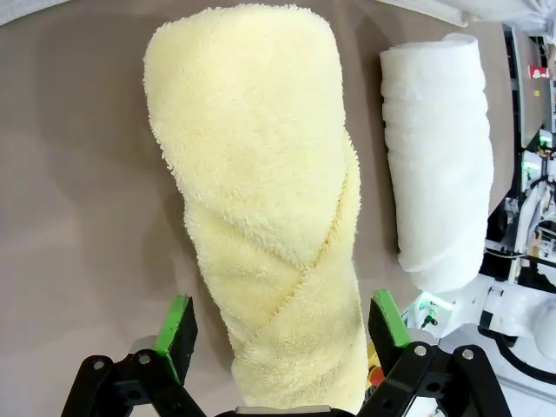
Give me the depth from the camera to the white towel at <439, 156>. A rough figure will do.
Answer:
~20 cm
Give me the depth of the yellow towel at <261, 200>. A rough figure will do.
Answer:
~11 cm
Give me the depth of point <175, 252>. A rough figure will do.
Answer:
~16 cm
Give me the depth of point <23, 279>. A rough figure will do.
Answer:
~11 cm
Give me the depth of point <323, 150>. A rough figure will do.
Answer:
~12 cm
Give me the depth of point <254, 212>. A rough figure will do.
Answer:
~11 cm
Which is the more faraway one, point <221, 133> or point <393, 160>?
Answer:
point <393, 160>
